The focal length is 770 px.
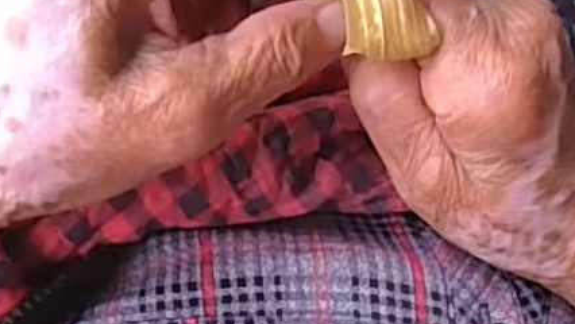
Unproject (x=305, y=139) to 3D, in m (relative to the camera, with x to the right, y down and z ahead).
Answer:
(0.006, -0.007, 0.249)

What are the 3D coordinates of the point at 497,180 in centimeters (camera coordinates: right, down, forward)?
(5.7, 0.5, 20.8)

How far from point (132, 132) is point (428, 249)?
0.402 feet

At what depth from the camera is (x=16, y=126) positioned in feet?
0.570

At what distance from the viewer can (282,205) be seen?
0.252m

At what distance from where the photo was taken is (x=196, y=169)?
24.2 cm

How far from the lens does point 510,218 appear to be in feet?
0.706

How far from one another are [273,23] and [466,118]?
5.5cm

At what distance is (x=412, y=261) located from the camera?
25.2cm

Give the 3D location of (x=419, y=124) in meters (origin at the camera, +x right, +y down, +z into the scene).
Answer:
(0.036, -0.010, 0.211)

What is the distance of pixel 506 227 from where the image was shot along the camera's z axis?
218 mm

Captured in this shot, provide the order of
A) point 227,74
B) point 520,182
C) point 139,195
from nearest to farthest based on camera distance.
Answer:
point 227,74 < point 520,182 < point 139,195

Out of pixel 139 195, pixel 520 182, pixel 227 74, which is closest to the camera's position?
pixel 227 74

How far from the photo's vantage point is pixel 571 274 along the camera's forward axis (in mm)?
231

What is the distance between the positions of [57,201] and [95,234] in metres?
0.059

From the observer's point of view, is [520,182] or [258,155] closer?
[520,182]

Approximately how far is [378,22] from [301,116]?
6.6 centimetres

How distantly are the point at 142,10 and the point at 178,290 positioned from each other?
99 millimetres

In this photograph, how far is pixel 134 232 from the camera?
0.245 metres

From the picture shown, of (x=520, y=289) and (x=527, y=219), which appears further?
(x=520, y=289)

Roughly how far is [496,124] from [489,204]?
26mm

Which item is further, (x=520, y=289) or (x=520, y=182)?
(x=520, y=289)

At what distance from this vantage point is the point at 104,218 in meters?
0.241
